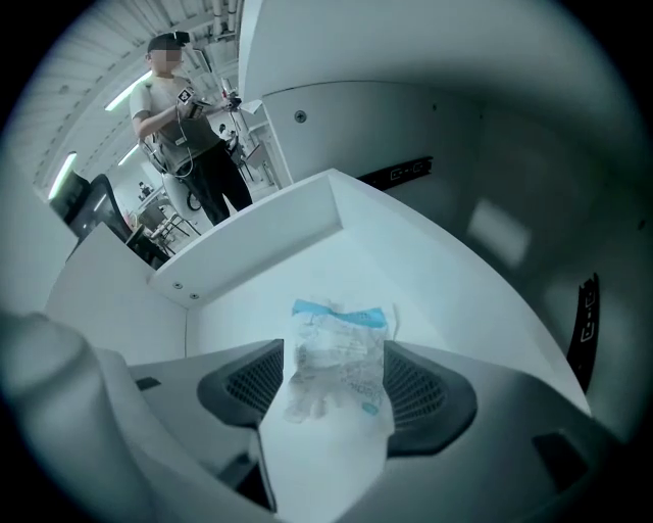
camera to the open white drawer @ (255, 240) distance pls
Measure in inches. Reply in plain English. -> In camera coordinates, the open white drawer @ (255, 240) has a depth of 7.2 inches.
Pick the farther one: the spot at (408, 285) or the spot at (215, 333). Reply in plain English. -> In this photo, of the spot at (408, 285) and the spot at (215, 333), the more distant one is the spot at (215, 333).
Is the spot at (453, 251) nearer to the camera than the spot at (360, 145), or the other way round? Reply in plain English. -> Weighing the spot at (360, 145) against the spot at (453, 251) for camera distance, the nearer is the spot at (453, 251).
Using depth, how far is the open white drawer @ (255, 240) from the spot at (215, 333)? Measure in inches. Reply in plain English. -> The open white drawer @ (255, 240) and the spot at (215, 333) sit about 5.2 inches from each other.
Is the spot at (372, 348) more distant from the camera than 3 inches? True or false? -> true
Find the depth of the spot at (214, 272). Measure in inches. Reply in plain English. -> The depth of the spot at (214, 272) is 7.2 inches.
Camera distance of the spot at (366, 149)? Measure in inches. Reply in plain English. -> The spot at (366, 149) is at a depth of 7.6 inches.
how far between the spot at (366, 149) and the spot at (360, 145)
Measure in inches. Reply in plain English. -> The 3D distance between the spot at (366, 149) and the spot at (360, 145) comes to 0.5 inches.
